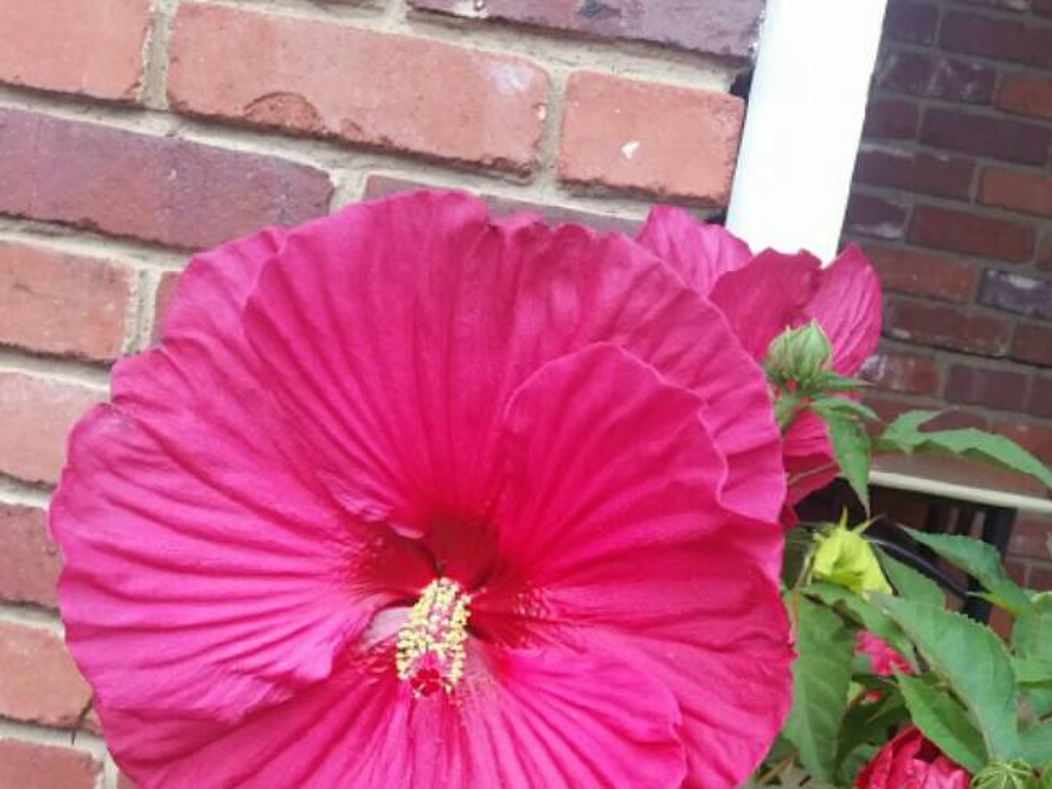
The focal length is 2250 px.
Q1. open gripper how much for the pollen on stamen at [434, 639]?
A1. 2.2 centimeters

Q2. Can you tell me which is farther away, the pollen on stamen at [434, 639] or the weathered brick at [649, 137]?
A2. the weathered brick

